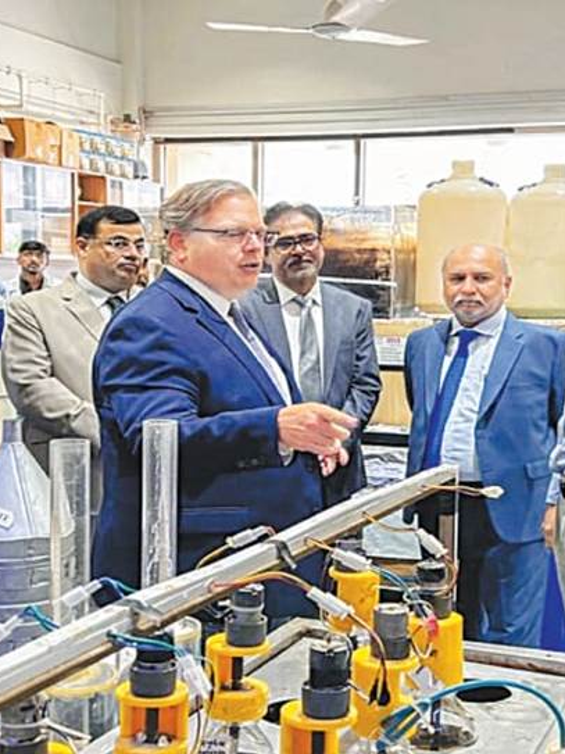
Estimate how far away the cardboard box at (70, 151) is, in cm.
768.0
